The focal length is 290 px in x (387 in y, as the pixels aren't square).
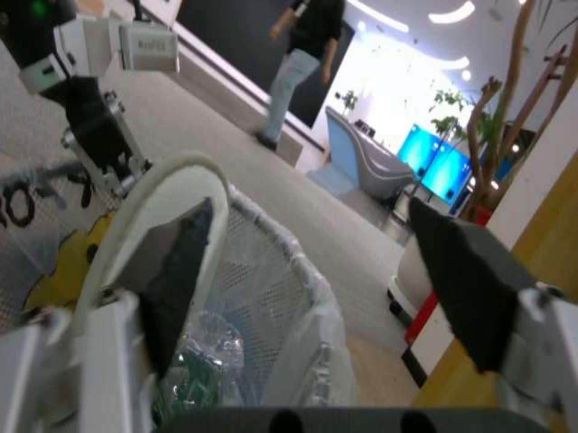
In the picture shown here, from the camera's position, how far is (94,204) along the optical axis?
8.67 inches

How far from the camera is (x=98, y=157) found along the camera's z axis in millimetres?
211

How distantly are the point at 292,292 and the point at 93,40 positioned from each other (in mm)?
208

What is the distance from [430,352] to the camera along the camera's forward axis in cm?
109.4

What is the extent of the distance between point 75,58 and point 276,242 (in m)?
0.18

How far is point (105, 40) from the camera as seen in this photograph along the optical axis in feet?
0.68

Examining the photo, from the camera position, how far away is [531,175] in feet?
3.18

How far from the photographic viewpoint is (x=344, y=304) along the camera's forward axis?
47.08 inches

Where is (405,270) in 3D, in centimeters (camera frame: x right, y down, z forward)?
(64.0, 23.0, 162.0)

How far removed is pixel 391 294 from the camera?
5.401 feet

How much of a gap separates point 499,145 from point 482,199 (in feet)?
0.77

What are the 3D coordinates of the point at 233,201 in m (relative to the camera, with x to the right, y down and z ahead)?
(-0.052, -0.010, 0.275)

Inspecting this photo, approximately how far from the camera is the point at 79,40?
0.652 ft

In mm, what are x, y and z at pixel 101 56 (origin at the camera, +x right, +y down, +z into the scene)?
(-134, -85, 207)

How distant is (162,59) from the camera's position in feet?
0.74
